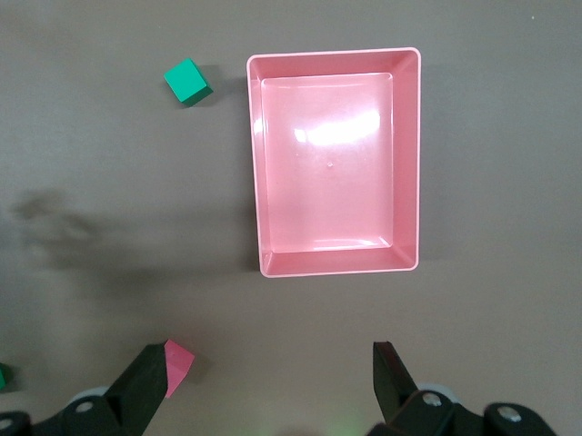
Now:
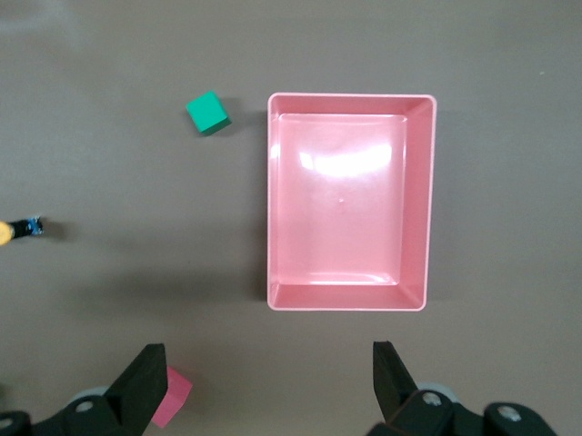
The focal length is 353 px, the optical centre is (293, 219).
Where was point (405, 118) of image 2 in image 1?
[390, 75]
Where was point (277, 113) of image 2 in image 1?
[258, 78]
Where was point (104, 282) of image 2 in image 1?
[98, 262]
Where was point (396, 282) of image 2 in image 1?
[388, 243]
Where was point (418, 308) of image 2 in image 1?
[411, 267]
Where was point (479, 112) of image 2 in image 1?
[467, 64]
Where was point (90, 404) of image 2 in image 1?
on the gripper
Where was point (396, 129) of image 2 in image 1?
[383, 88]
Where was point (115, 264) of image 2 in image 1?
[108, 243]
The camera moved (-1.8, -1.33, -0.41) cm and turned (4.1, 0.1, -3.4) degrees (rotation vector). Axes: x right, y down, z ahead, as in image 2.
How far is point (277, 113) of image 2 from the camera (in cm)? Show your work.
Same point in image 1: (258, 78)
Lens distortion: small
With the camera's turn undone = (258, 78) rotated by (-4.1, -0.1, 3.4) degrees = (266, 105)
Disparity in x = 266 - 277 = -11 px
Pixels from centre = 266 - 293 = -27 px
Depth = (focal length * move right - pixels from centre * move ahead) / disparity = (353 * (-1.8) - (-27) * (-0.41)) / (-11) = (-635.4 - 11.07) / (-11) = -646.47 / (-11) = 58.8 cm
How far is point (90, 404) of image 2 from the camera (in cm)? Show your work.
Same point in image 1: it moves with the camera, so can't triangulate
Estimated depth: about 10.3 cm
